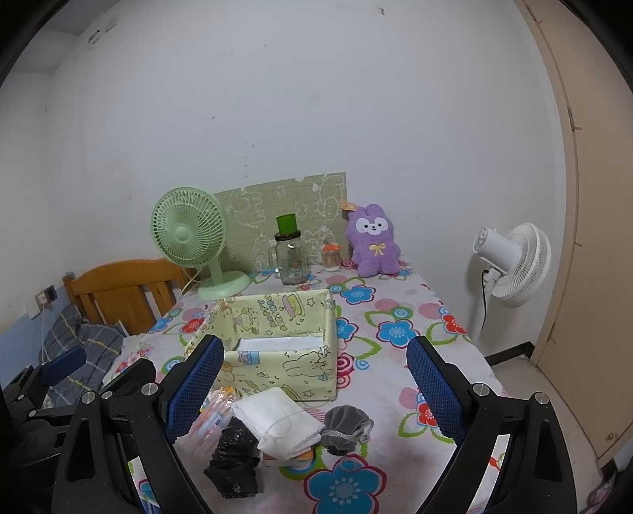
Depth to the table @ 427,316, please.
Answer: About 0.443 metres
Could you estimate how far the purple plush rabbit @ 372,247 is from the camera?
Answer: About 0.643 metres
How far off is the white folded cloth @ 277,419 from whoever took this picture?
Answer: About 0.216 metres
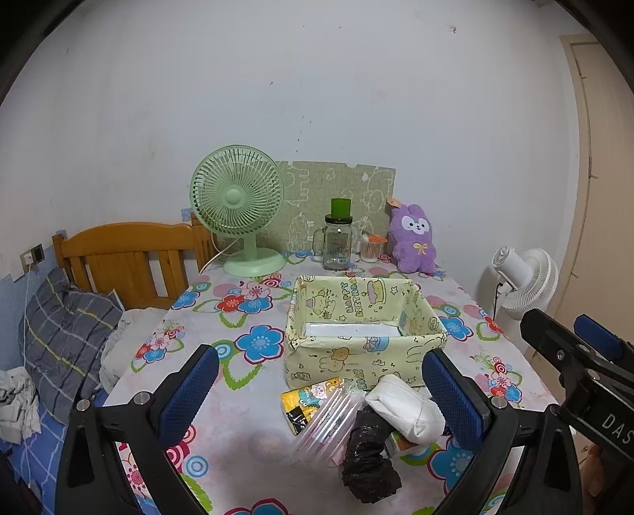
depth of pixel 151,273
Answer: About 0.780 metres
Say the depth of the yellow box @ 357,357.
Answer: About 0.270 metres
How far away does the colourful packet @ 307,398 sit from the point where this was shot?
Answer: About 0.251 metres
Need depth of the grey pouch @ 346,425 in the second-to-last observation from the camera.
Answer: About 0.222 metres
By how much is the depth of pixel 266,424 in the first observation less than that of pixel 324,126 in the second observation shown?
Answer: 0.412 metres
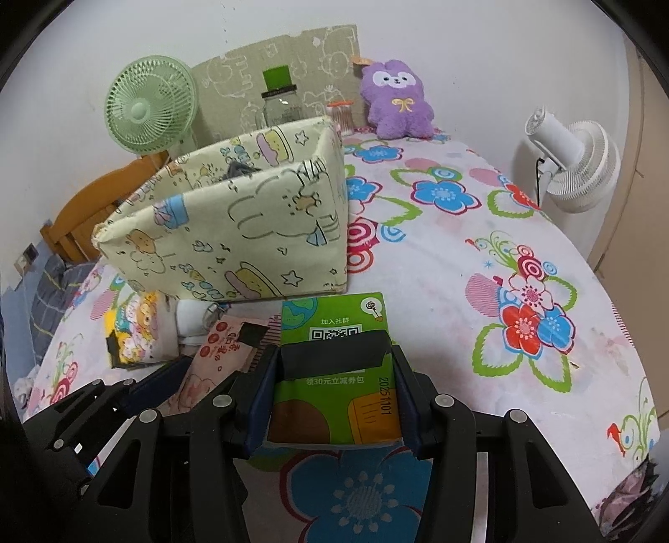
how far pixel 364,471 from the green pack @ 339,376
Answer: About 0.058 metres
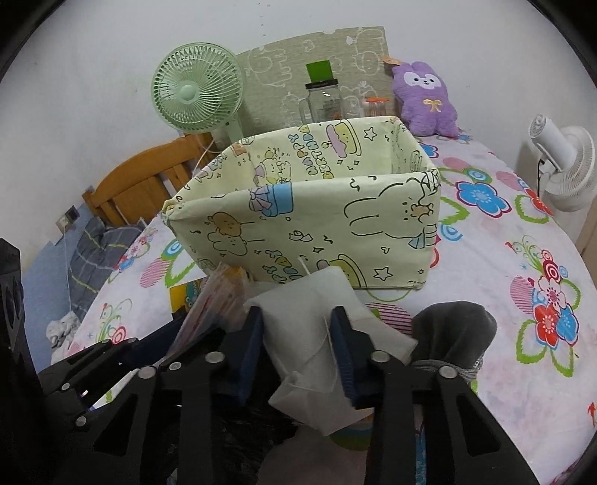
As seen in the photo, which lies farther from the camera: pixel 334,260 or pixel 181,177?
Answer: Pixel 181,177
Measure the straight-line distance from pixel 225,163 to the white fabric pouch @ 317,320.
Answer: About 0.200 metres
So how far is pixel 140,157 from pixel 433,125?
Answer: About 0.945 metres
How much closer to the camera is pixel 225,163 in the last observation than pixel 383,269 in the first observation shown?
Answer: 0.412 metres
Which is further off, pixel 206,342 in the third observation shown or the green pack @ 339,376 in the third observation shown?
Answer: Pixel 206,342 in the third observation shown
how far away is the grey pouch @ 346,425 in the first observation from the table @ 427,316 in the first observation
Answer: About 0.302 metres
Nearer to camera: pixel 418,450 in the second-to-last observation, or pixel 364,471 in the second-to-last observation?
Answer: Pixel 418,450 in the second-to-last observation
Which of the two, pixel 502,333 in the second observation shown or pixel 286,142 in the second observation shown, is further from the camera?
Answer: Pixel 286,142 in the second observation shown
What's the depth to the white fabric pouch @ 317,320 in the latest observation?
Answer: About 0.118 metres
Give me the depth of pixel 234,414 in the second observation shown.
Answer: About 0.259 metres
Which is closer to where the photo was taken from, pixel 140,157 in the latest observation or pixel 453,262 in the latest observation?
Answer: Pixel 453,262 in the latest observation
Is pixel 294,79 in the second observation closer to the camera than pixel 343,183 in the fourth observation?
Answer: No
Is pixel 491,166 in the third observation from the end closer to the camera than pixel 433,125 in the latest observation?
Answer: No
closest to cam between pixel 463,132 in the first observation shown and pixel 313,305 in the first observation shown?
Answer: Pixel 313,305 in the first observation shown
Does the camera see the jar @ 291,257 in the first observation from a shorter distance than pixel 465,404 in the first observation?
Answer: No
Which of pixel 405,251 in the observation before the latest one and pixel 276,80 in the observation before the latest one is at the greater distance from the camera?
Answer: Pixel 276,80 in the observation before the latest one
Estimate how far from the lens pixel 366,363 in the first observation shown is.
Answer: About 0.359 metres
